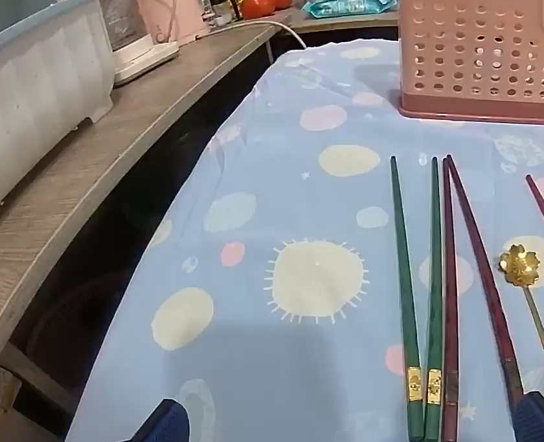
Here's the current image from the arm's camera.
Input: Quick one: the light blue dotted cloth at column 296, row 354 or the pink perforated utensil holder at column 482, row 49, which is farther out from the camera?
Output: the pink perforated utensil holder
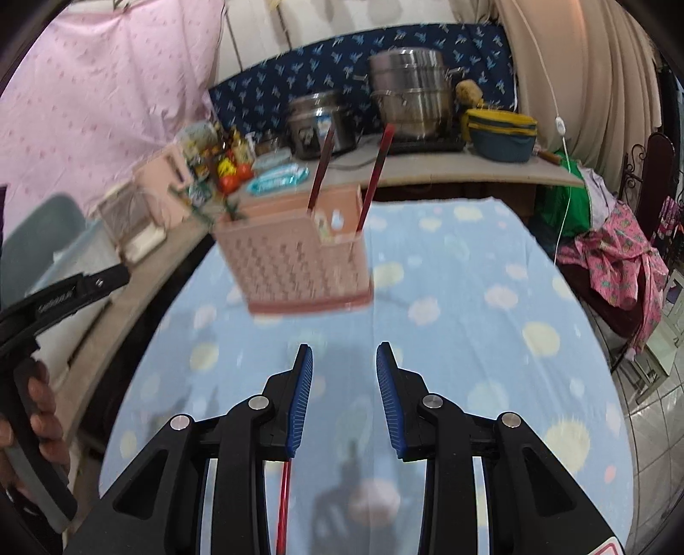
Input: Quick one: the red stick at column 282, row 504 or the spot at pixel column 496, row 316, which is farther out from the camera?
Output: the spot at pixel column 496, row 316
